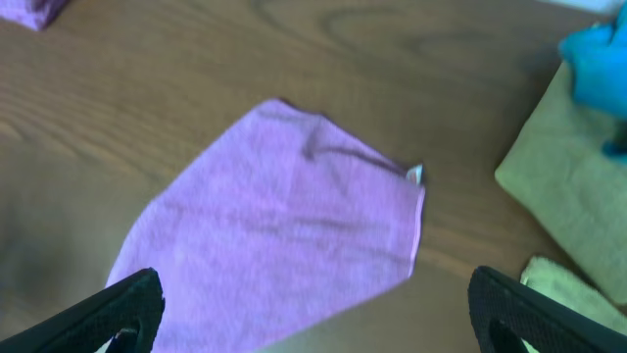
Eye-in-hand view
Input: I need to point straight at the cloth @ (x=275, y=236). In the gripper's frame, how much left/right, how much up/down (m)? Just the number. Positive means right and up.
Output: -0.038, -0.125
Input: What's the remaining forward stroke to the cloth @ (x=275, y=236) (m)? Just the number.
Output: 0.203
